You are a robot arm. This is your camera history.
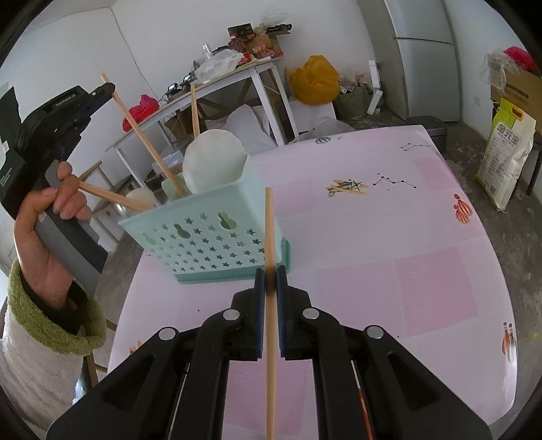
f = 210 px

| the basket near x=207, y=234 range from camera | 21 centimetres |
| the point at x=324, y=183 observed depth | 35 centimetres |
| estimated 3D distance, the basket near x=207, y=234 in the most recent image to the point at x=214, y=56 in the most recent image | 102 centimetres |
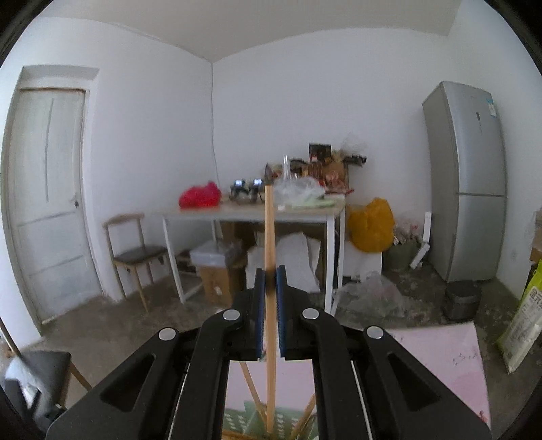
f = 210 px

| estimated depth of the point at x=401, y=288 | 132 centimetres |
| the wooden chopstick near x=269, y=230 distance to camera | 14 centimetres |
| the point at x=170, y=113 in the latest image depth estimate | 182 centimetres |
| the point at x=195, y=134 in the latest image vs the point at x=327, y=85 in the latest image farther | the point at x=195, y=134 in the latest image |
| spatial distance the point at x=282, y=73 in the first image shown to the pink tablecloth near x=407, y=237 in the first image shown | 196 centimetres |
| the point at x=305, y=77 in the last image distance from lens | 184 centimetres |
